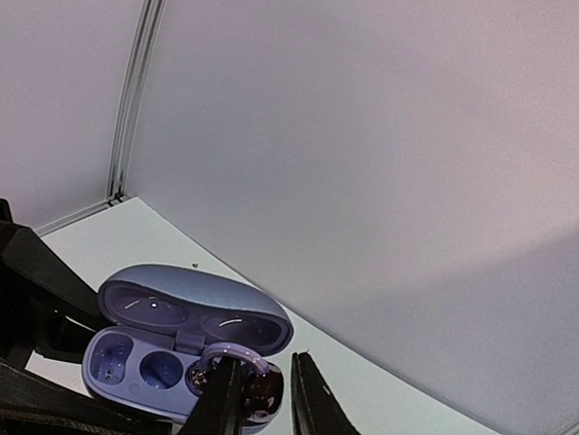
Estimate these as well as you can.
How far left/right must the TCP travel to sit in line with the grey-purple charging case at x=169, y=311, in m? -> 0.029 m left to line up with the grey-purple charging case at x=169, y=311.
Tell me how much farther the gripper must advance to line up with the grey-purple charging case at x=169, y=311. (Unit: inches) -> I'd say 0.5 in.
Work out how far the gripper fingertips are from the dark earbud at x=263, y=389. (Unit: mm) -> Something like 12 mm.
